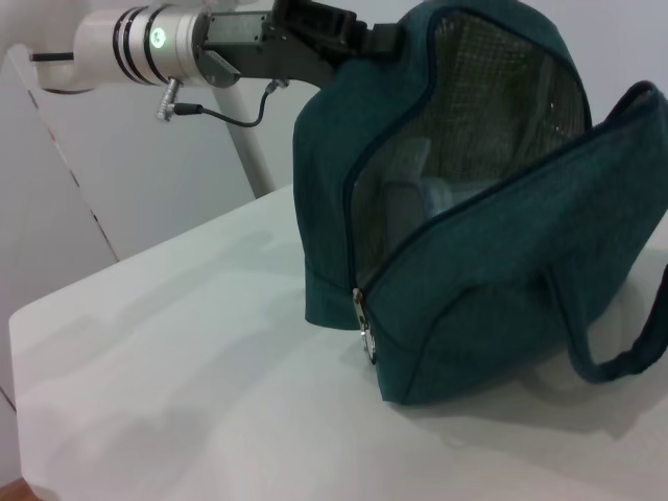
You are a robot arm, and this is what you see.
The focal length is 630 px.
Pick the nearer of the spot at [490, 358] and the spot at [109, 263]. The spot at [490, 358]
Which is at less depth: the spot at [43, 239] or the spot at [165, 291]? The spot at [165, 291]
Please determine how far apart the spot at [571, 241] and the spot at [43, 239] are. 1.317 m
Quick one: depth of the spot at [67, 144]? 1.327 m
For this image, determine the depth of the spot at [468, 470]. 0.387 m
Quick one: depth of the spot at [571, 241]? 0.330 m
